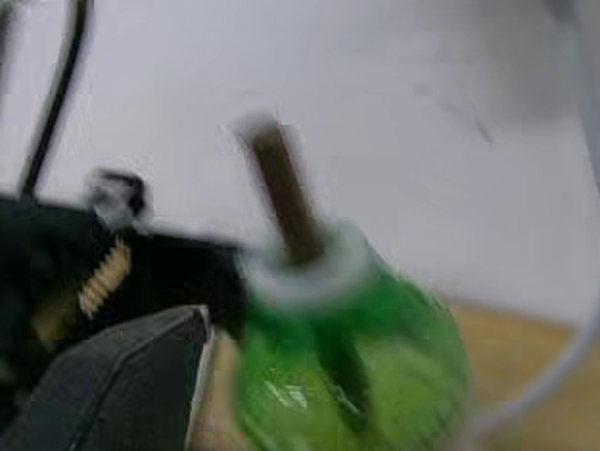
Which of these two is further from the camera: pixel [22, 342], pixel [503, 304]? Answer: pixel [503, 304]
How far from the camera would you say pixel [558, 2] is? I need it in centimeters. Digits only. Answer: 23.0
Depth-wise, how much farther is pixel [459, 71] than pixel [14, 296]? I need it in centimeters. Digits only. Answer: 12.2
What's the spatial distance between pixel [537, 304] and pixel [459, 71]? I need it in centimeters. Digits only. Answer: 11.6
